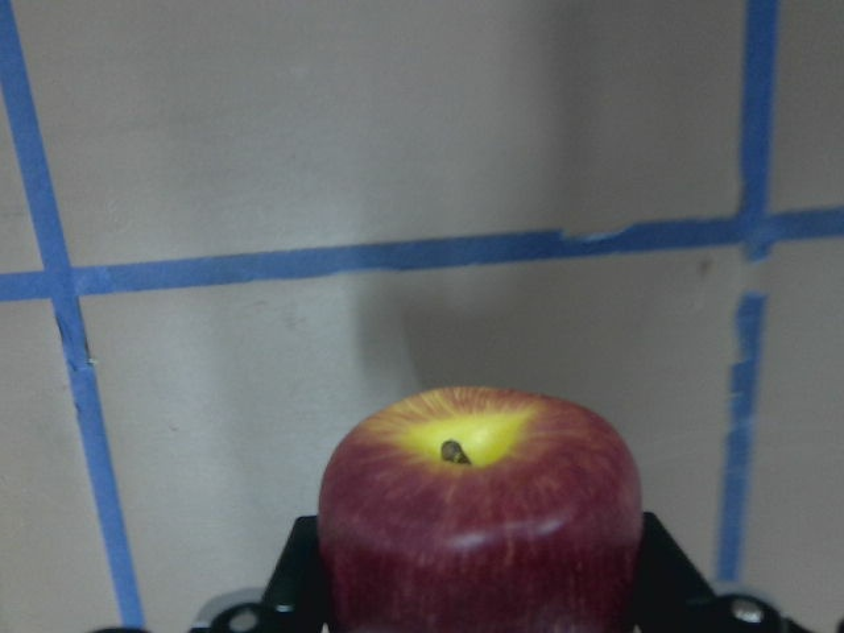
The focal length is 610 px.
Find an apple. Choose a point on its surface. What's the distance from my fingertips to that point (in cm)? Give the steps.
Where the fingertips would meet: pixel (472, 538), depth ≈ 16.0 cm
Apple: pixel (482, 507), depth ≈ 12.3 cm
Forward = object depth − fingertip depth = 12.3 − 16.0 = -3.7 cm
Right of the fingertips ≈ -0.1 cm
Down from the fingertips ≈ -2.0 cm
Straight-line distance = √(forward² + right² + down²) = √((-3.7)² + (-0.1)² + (-2.0)²) = 4.2 cm
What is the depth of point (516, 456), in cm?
13.5
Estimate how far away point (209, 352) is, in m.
0.22
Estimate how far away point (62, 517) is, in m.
0.24
